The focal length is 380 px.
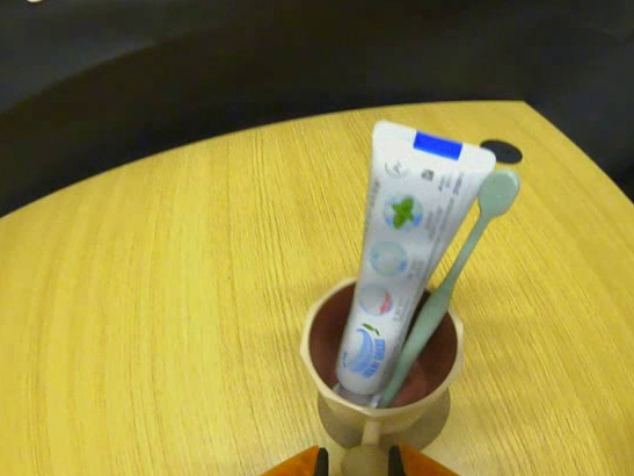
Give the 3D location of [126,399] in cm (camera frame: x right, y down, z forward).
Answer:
(-16.0, 13.8, 24.6)

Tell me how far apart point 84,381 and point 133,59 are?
43.3 cm

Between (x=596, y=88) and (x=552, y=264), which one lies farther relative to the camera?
(x=596, y=88)

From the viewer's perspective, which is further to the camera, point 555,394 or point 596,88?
point 596,88

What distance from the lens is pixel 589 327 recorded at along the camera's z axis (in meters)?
0.247

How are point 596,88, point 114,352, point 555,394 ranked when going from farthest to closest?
point 596,88, point 114,352, point 555,394

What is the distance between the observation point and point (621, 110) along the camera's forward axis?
0.417 m

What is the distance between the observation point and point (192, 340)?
27.2 centimetres

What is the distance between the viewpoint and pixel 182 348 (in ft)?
0.880

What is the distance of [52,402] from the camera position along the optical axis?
0.250 meters

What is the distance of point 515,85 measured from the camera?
0.466 meters

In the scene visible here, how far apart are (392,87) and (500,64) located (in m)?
0.173

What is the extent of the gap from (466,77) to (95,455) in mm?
675

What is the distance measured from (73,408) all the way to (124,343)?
8.8 cm

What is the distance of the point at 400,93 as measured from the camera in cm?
50.9

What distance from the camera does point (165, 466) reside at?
206mm

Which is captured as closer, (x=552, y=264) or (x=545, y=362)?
(x=545, y=362)

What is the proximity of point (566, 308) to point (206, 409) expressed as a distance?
0.310 metres

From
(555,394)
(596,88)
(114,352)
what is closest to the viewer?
(555,394)

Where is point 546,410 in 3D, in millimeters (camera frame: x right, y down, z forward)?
(169, 137, 206)

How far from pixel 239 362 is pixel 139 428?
0.105 metres

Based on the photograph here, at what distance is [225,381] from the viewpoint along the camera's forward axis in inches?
9.76

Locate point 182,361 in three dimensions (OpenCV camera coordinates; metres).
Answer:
(-0.108, 0.104, 0.262)
